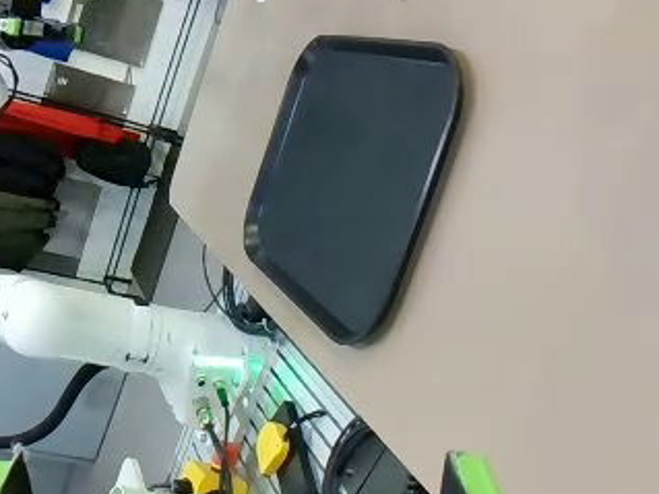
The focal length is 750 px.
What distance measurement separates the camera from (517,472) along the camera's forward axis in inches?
17.27

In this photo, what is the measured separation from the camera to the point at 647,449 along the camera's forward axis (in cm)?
36.2

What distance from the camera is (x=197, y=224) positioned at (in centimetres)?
107.4

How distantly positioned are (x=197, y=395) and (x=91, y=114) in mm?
3404

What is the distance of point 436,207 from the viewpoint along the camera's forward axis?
577 mm

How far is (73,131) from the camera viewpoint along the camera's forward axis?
3.987 meters

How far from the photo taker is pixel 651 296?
0.386 meters

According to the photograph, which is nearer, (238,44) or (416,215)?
(416,215)

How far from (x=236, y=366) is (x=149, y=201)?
11.918 ft

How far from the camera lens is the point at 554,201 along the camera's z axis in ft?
1.533

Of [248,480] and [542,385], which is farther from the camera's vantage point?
[248,480]

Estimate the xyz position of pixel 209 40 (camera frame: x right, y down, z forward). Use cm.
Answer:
(-70.5, -126.3, 440.4)

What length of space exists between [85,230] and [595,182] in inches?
171.29

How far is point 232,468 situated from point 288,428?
0.505ft

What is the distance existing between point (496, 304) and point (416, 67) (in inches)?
9.72

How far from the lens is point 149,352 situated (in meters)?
1.071

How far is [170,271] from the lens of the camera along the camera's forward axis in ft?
13.320

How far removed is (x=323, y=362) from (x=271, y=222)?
0.218 m

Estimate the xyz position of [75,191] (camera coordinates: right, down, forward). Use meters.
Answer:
(-1.534, -0.347, 4.357)

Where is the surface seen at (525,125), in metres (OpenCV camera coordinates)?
(0.138, -0.084, 0.506)

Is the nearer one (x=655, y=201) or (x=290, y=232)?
(x=655, y=201)

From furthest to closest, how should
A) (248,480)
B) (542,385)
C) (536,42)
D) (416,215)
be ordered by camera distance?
(248,480) > (416,215) > (536,42) > (542,385)

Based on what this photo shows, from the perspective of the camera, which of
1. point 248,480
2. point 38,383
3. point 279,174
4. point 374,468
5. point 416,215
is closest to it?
point 416,215
